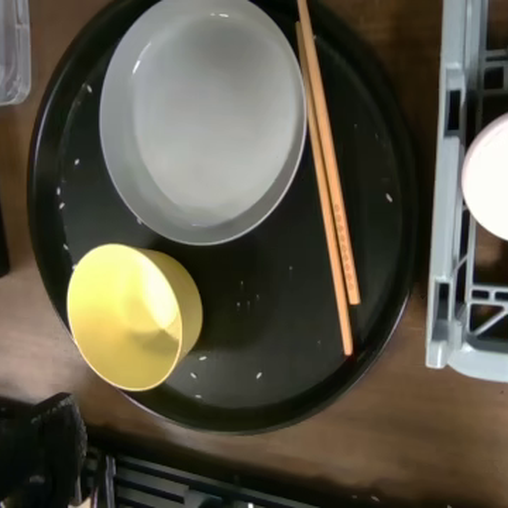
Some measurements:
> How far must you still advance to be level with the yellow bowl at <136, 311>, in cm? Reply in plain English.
Approx. 28.3 cm.
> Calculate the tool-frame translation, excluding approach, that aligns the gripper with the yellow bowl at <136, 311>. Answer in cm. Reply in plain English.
You'd move 14.8 cm left and 14.9 cm down.
